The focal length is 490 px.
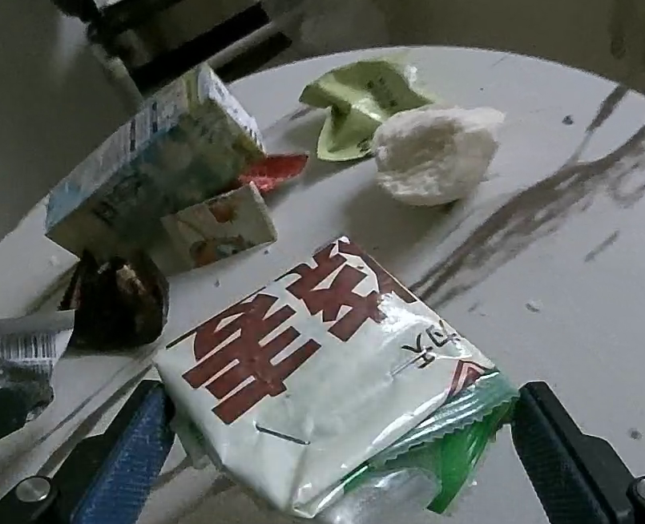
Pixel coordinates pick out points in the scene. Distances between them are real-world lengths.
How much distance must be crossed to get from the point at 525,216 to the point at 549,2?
529 mm

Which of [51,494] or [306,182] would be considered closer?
[51,494]

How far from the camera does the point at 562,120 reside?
226 mm

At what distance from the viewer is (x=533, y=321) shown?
0.165 metres

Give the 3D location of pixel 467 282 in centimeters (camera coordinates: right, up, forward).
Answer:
(5.6, -0.8, 18.6)

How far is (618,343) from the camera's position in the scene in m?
0.147

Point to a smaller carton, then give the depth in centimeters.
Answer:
(216, 223), 23.6 centimeters

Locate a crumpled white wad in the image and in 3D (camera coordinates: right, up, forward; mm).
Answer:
[433,151], at (46, 46, 198)

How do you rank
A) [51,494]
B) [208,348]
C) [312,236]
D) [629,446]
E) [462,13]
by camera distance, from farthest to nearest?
[462,13] → [312,236] → [629,446] → [208,348] → [51,494]

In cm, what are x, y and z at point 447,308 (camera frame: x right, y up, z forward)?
(4.7, -1.8, 18.3)

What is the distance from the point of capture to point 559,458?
0.073 meters

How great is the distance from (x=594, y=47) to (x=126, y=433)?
2.224 ft

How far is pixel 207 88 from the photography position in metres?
0.220

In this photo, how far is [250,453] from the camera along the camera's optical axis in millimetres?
82

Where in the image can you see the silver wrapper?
(16, 360)

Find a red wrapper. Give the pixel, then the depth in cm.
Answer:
(276, 167), 26.0 cm

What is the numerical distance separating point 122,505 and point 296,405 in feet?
0.120

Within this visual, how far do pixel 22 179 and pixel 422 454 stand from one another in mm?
1181

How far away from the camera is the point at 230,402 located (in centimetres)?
8.9

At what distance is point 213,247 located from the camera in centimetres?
24.2

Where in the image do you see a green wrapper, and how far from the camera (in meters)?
(360, 103), 0.264 meters

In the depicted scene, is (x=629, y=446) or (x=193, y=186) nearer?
(x=629, y=446)
